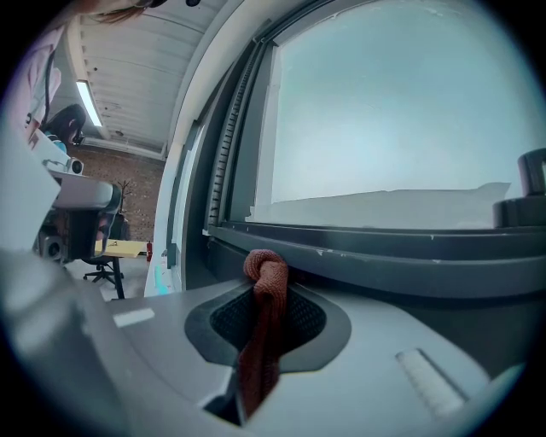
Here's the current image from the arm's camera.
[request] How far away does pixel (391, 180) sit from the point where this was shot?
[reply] 10.3 centimetres
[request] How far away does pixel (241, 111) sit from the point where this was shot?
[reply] 24.4 centimetres
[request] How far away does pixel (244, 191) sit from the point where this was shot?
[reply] 24.7 centimetres
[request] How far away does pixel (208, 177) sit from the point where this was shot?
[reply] 23.7 centimetres
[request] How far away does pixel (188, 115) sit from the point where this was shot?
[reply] 150.9 centimetres
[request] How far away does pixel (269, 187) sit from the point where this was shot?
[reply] 23.8 centimetres
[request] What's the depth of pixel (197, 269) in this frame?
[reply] 22.3 centimetres
